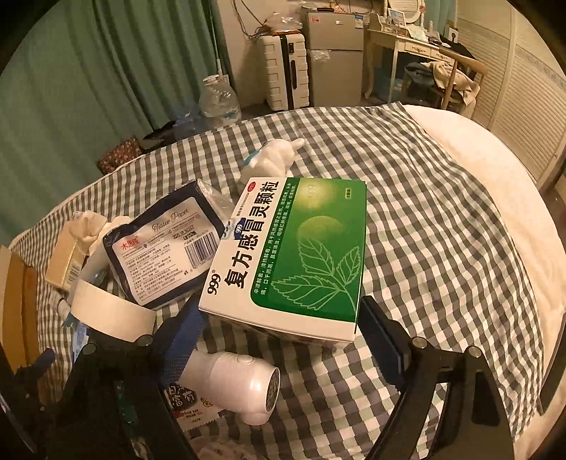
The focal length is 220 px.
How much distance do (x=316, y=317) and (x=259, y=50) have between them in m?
1.684

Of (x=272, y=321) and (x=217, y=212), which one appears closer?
(x=272, y=321)

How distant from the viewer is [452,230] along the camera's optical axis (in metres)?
0.170

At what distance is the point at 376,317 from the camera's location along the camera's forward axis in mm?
83

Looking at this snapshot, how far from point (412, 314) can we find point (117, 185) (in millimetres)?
378

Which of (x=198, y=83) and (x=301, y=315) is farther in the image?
(x=198, y=83)

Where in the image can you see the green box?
[294,262]

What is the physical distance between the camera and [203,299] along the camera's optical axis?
96 mm

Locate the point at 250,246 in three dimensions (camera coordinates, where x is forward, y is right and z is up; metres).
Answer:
(0.108, -0.017, -0.005)

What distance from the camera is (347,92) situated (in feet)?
3.996

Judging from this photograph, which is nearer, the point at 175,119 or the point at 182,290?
the point at 182,290

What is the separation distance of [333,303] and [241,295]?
0.135 ft

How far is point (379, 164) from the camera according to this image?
216mm

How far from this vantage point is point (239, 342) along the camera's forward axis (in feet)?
0.467

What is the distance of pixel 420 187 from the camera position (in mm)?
197

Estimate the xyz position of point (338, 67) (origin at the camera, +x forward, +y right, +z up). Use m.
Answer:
(1.043, 0.346, 1.070)

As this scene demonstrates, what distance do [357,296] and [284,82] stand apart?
140.4cm

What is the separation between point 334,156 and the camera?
0.749ft
